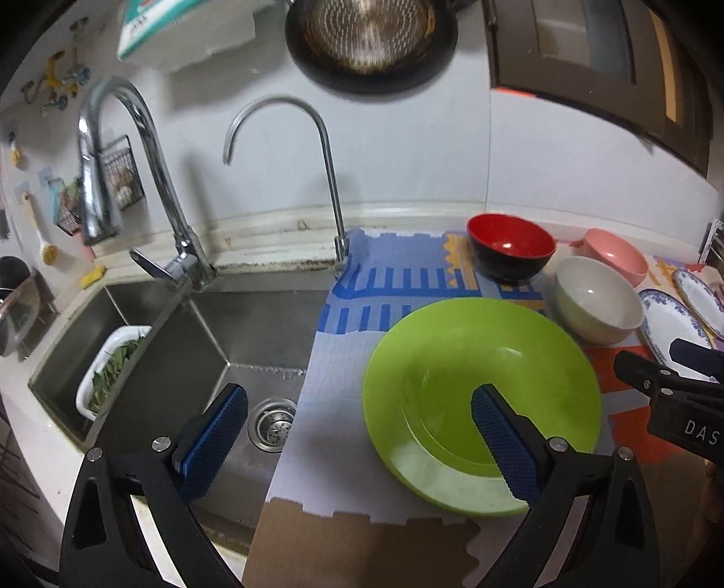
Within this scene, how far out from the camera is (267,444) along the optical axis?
401 millimetres

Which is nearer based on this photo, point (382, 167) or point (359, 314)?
point (359, 314)

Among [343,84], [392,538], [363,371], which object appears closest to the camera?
[392,538]

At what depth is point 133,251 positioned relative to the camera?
12.61 inches

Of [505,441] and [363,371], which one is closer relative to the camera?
[505,441]

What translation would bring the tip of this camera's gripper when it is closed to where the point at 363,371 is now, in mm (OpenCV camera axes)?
(4, 24, 120)

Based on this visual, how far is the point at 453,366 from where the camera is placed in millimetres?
233

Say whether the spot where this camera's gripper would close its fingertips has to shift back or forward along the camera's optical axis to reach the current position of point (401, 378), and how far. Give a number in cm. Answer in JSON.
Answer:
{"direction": "forward", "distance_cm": 9.1}

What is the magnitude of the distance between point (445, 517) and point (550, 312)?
0.250m

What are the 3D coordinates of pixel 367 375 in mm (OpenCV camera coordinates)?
(7, 55, 221)

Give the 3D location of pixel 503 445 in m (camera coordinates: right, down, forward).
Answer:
(0.049, 0.047, 0.077)

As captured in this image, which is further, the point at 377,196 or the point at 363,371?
the point at 377,196

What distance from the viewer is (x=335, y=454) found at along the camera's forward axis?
193 mm

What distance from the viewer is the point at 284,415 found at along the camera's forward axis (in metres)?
0.441

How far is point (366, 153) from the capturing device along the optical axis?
0.353 meters

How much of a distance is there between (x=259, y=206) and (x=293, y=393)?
0.330 metres

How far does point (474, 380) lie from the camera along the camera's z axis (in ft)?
0.724

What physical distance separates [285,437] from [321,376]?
0.236 meters

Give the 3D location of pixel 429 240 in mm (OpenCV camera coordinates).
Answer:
(103, -97, 391)

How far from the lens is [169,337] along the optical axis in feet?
1.220

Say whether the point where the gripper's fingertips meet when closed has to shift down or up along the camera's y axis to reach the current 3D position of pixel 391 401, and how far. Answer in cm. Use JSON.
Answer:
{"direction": "down", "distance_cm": 3.8}

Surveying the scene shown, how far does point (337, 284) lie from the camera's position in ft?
1.082

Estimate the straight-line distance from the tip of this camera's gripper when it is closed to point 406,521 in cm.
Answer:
11.5

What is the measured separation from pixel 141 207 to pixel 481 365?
675mm

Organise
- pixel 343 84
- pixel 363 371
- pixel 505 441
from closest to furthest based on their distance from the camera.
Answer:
pixel 505 441
pixel 363 371
pixel 343 84

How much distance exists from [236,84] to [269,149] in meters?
0.127

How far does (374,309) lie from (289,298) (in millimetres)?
143
